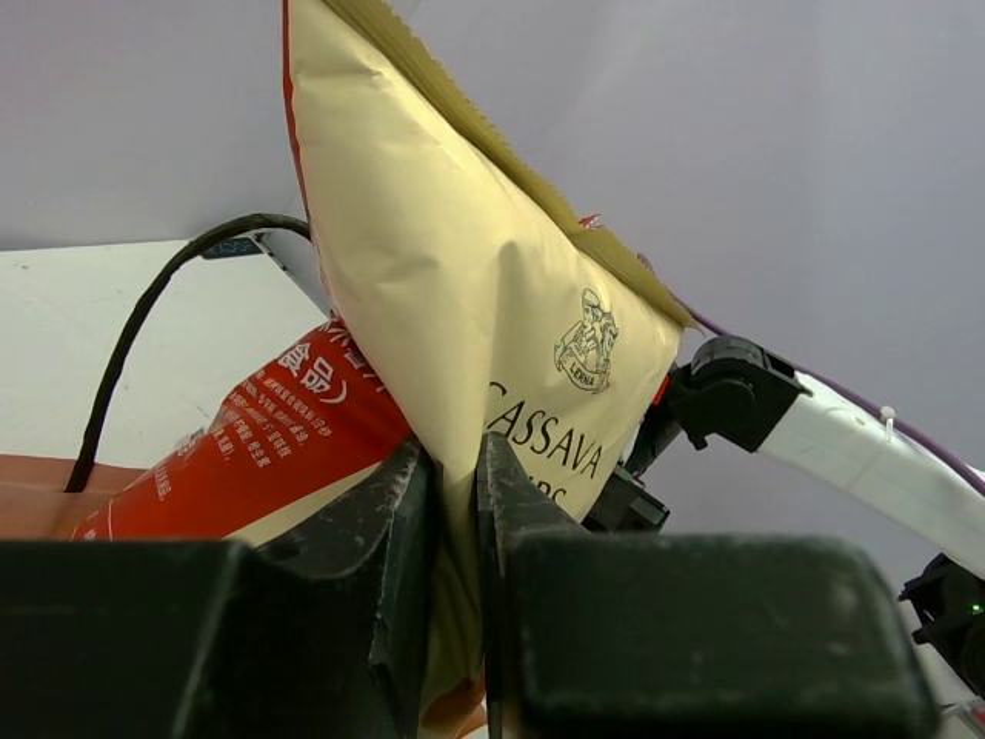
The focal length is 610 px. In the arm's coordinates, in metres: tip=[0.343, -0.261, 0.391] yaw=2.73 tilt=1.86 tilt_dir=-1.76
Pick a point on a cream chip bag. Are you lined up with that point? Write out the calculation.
Cream chip bag: at (504, 316)
Where the gripper would land, going straight down: (459, 443)
Error right in the picture: about -0.012 m (measured in the arm's xy plane; from this camera angle, the point appears right of the landing spot)
Error up in the picture: about 0.001 m
Picture right, in the arm's axes = (cos(yaw), sin(yaw)) = (cos(2.73), sin(2.73)) = (-0.916, 0.400)
Picture up, in the arm's axes = (-sin(yaw), cos(yaw)) = (-0.400, -0.916)
Move = error right * picture right + error up * picture up = -0.012 * (-0.916, 0.400) + 0.001 * (-0.400, -0.916) = (0.011, -0.006) m
New position = tip + move = (0.343, -0.261) + (0.011, -0.006) = (0.354, -0.267) m
Length of the move = sqrt(0.011^2 + (-0.006)^2) = 0.013 m
Lined up (within 0.02 m)? 0.013 < 0.02, so yes
